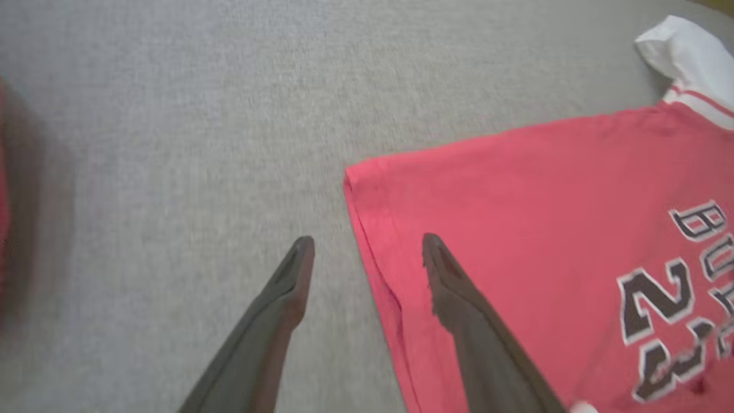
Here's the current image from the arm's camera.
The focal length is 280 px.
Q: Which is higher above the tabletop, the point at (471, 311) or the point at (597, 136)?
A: the point at (471, 311)
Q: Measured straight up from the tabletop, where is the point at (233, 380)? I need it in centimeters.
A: 7.7cm
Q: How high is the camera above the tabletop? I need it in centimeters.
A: 14.5cm
